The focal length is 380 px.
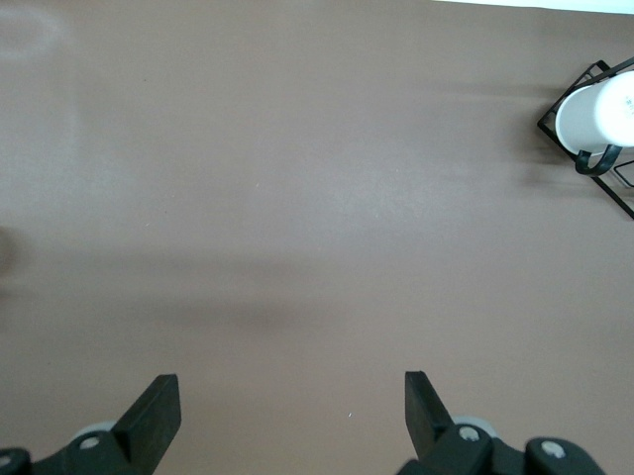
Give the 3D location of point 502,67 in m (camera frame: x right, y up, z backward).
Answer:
(0.285, 0.267, -0.592)

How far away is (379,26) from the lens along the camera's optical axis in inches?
23.27

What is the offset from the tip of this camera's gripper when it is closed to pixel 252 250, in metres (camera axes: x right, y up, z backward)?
(-0.097, 0.041, -0.451)

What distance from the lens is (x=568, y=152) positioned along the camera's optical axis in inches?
22.89

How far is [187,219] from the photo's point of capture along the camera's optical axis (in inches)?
24.15

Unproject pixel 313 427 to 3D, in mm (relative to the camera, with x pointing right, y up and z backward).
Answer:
(-10, -312, -630)

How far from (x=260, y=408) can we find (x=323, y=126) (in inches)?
18.47

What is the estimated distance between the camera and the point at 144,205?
2.012 feet

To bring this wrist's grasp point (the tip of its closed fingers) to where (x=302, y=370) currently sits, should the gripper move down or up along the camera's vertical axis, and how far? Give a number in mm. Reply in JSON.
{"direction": "down", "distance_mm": 155}

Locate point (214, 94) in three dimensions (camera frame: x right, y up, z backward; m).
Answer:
(-0.166, 0.228, -0.601)

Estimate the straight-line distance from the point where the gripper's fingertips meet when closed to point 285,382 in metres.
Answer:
0.497

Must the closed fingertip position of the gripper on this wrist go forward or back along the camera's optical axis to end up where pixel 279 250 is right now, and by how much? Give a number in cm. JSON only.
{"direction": "forward", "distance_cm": 45.1}

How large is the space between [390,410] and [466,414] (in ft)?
0.407

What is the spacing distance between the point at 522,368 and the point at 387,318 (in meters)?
0.236

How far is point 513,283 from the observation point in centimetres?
61.1

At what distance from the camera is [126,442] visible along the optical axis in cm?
11.2

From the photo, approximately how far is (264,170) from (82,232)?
0.312 metres

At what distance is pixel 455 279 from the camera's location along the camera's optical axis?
613 mm

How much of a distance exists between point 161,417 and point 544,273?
633 mm

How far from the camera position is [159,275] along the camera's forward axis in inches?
24.39

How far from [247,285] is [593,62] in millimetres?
644

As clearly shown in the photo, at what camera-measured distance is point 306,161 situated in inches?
23.84
